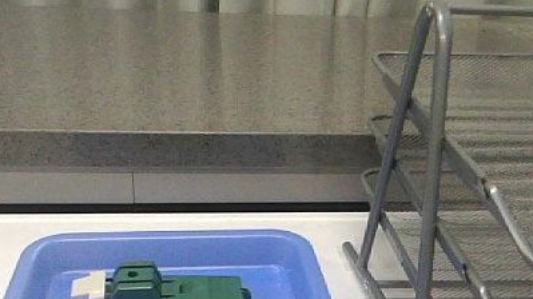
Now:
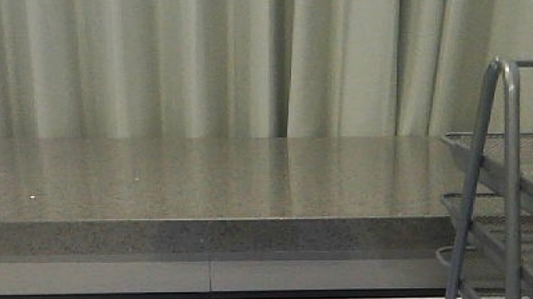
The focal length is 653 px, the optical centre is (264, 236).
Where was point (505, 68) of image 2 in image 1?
[438, 16]
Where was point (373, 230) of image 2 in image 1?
[301, 146]
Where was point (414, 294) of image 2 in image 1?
[337, 208]
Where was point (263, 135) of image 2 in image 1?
[194, 8]
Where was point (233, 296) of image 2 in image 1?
[157, 209]
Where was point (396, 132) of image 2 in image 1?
[334, 11]
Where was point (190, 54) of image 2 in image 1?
out of view
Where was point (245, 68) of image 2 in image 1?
out of view
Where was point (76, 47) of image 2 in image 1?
out of view
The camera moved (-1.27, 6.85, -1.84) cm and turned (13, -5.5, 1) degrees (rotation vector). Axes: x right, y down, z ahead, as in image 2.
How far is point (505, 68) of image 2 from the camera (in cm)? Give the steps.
Match in image 1: (438, 16)
Lens distortion: small
With the camera's turn undone = (438, 16) rotated by (-13, 5.5, -1) degrees = (494, 164)
Parallax in y = 164 − 68 = 96 px
Pixels from centre = 164 − 236 = -72 px
Depth = (focal length × move down − pixels from centre × move ahead) / parallax = (653 × 6.85 − (-72) × (-1.84)) / 96 = (4473.05 − 132.48) / 96 = 4340.57 / 96 = 45.2 cm
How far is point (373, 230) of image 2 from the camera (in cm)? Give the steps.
Match in image 1: (301, 146)
Lens distortion: small
With the camera's turn undone = (301, 146) rotated by (-13, 5.5, -1) degrees = (364, 294)
Parallax in y = 294 − 230 = 64 px
Pixels from centre = 294 − 236 = 58 px
Depth = (focal length × move down − pixels from centre × move ahead) / parallax = (653 × 6.85 − 58 × (-1.84)) / 64 = (4473.05 − (-106.72)) / 64 = 4579.77 / 64 = 71.6 cm
